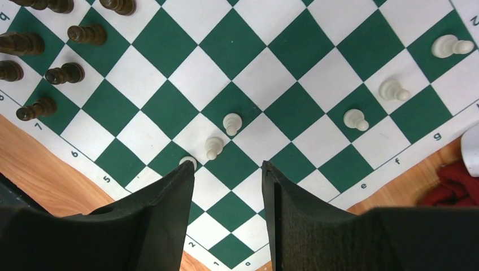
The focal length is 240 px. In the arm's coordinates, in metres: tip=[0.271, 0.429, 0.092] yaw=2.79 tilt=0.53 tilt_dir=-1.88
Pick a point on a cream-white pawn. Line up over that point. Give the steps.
Cream-white pawn: pixel (213, 144)
Spot straight below the gripper: (232, 131)
Gap right in the picture ≈ -0.016 m
Gap up in the picture ≈ -0.010 m
Picture right, in the arm's axes = (cos(yaw), sin(yaw)) = (cos(2.79), sin(2.79)) = (-0.939, 0.344)
Picture up, in the arm's axes = (-sin(yaw), cos(yaw)) = (-0.344, -0.939)
Move = gap right * picture right + gap up * picture up = -0.016 * (-0.939, 0.344) + (-0.010) * (-0.344, -0.939) = (0.018, 0.004) m
New position = tip + move = (0.271, 0.429) + (0.018, 0.004) = (0.289, 0.433) m
Distance to move = sqrt(0.018^2 + 0.004^2) = 0.018 m
Already lined up (within 0.02 m)? 0.018 < 0.02, so yes
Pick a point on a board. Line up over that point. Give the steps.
Board: pixel (284, 62)
Spot straight below the gripper: (232, 131)
Gap right in the picture ≈ 0.042 m
Gap up in the picture ≈ 0.058 m
Picture right, in the arm's axes = (cos(yaw), sin(yaw)) = (cos(2.79), sin(2.79)) = (-0.939, 0.344)
Picture up, in the arm's axes = (-sin(yaw), cos(yaw)) = (-0.344, -0.939)
Move = gap right * picture right + gap up * picture up = 0.042 * (-0.939, 0.344) + 0.058 * (-0.344, -0.939) = (-0.059, -0.040) m
New position = tip + move = (0.271, 0.429) + (-0.059, -0.040) = (0.212, 0.389) m
Distance to move = sqrt((-0.059)^2 + (-0.040)^2) = 0.071 m
Already lined up (within 0.02 m)? 0.071 >= 0.02, so no
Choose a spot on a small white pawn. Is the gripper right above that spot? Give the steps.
Small white pawn: pixel (448, 46)
Spot straight below the gripper: (232, 131)
Gap right in the picture ≈ 0.155 m
Gap up in the picture ≈ 0.070 m
Picture right, in the arm's axes = (cos(yaw), sin(yaw)) = (cos(2.79), sin(2.79)) = (-0.939, 0.344)
Picture up, in the arm's axes = (-sin(yaw), cos(yaw)) = (-0.344, -0.939)
Move = gap right * picture right + gap up * picture up = 0.155 * (-0.939, 0.344) + 0.070 * (-0.344, -0.939) = (-0.170, -0.012) m
New position = tip + move = (0.271, 0.429) + (-0.170, -0.012) = (0.101, 0.417) m
Distance to move = sqrt((-0.170)^2 + (-0.012)^2) = 0.170 m
Lined up (within 0.02 m)? 0.170 >= 0.02, so no
